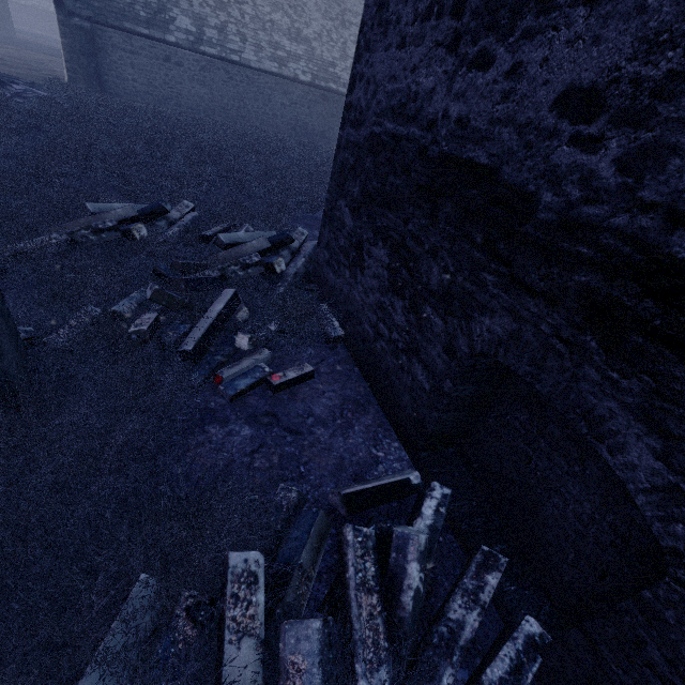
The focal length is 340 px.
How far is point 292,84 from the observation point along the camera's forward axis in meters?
19.5

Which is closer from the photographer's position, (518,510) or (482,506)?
(518,510)

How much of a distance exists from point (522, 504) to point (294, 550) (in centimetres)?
170

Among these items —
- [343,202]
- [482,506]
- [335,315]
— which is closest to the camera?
[482,506]

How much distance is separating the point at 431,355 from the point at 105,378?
2.74 meters

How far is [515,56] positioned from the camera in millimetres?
2010

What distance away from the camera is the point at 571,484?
2.23 metres

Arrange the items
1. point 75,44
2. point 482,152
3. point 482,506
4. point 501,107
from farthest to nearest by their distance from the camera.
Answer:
point 75,44 → point 482,506 → point 482,152 → point 501,107

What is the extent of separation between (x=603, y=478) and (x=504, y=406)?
2.56 feet

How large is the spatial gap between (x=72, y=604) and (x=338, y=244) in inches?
159

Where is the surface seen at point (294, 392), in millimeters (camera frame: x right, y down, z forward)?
(-501, 523, 3600)

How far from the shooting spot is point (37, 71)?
1834 centimetres

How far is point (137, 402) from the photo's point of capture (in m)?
2.90

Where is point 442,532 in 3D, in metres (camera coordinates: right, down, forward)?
(0.80, 1.51, 2.73)

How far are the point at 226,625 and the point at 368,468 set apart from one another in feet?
5.48

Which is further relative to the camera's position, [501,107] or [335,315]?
[335,315]

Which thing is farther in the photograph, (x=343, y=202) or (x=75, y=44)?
(x=75, y=44)

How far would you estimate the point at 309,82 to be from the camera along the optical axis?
19.5 meters

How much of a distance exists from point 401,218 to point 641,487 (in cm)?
254

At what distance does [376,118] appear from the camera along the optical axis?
140 inches

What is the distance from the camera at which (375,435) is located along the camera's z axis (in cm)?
338

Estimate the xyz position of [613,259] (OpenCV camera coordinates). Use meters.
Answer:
(1.27, -0.39, 1.60)

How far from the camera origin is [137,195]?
6801 mm
